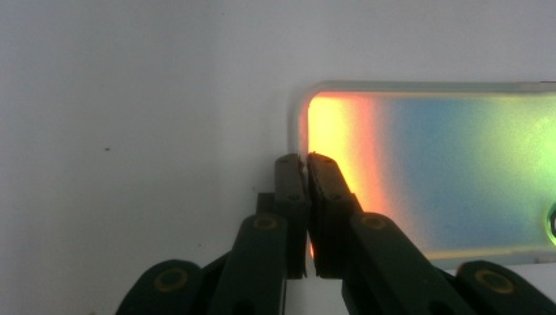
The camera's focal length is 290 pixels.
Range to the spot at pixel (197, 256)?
Approximately 10.4 cm
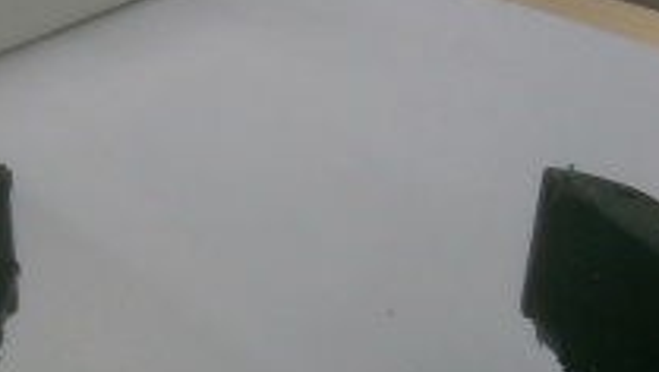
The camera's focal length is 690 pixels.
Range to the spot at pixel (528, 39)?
Approximately 40.0 cm
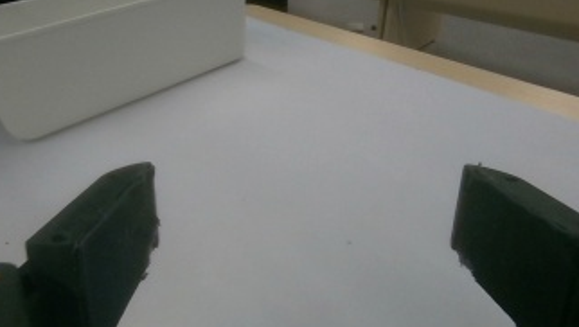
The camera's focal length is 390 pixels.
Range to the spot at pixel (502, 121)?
Approximately 35.3 cm
